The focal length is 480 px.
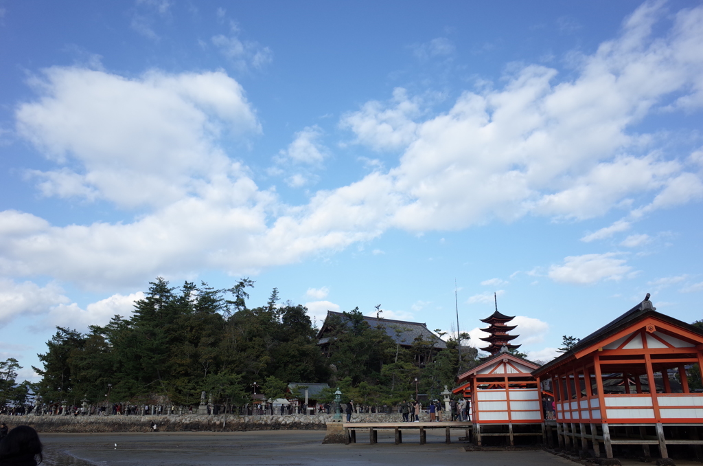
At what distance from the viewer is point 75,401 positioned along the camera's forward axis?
1869 inches

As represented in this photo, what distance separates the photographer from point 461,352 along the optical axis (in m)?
56.7

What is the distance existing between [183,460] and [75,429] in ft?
112

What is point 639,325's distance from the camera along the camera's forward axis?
12586mm

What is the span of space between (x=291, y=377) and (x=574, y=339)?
94.7ft

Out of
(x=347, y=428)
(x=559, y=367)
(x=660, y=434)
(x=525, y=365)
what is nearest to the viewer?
(x=660, y=434)

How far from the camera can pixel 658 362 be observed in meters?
13.7

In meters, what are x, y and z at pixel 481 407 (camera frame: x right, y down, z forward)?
(5.44, 7.27, 20.05)

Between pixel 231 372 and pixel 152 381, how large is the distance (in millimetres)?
8099

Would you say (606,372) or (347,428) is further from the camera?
(347,428)

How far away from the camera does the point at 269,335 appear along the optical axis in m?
49.0

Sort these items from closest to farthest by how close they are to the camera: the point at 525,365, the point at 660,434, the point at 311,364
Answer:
the point at 660,434, the point at 525,365, the point at 311,364

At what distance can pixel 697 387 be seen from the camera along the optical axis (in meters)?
24.0

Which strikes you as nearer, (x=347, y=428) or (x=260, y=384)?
(x=347, y=428)

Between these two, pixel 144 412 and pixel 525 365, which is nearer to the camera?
pixel 525 365

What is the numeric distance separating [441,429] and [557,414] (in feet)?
72.4

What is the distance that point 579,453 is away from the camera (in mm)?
14609

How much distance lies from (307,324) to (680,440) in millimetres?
44421

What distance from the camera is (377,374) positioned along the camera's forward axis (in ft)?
171

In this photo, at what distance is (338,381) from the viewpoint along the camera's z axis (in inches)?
1948

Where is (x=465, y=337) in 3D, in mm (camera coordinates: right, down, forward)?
(13911, 12818, 58719)

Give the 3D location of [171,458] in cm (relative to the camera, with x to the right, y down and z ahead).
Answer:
(-691, 868, 1847)

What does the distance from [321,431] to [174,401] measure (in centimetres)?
1361
